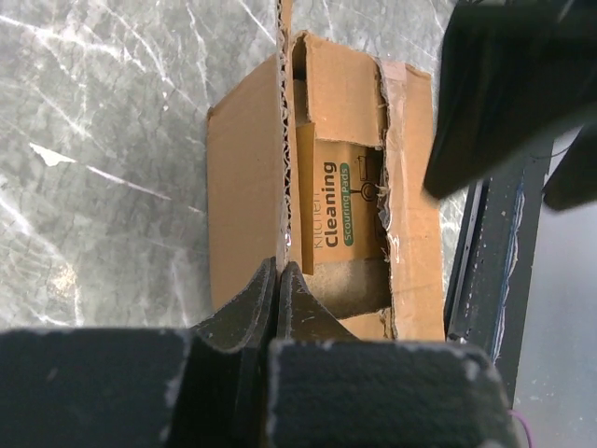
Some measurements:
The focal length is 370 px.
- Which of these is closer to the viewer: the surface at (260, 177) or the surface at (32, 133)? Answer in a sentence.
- Of the surface at (260, 177) and the surface at (32, 133), nearest the camera position is the surface at (260, 177).
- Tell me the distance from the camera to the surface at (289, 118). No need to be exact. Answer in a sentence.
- The distance between the lens and the surface at (289, 118) is 143 millimetres.
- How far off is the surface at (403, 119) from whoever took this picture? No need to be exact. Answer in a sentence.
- The depth of the surface at (403, 119) is 218 millimetres.
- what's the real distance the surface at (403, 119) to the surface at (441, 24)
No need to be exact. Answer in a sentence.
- In the real scene, the surface at (403, 119) and the surface at (441, 24) are separated by 333 millimetres, point to point.
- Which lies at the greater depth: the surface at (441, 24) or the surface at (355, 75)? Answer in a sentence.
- Between the surface at (441, 24) and the surface at (355, 75), the more distant from the lens is the surface at (441, 24).
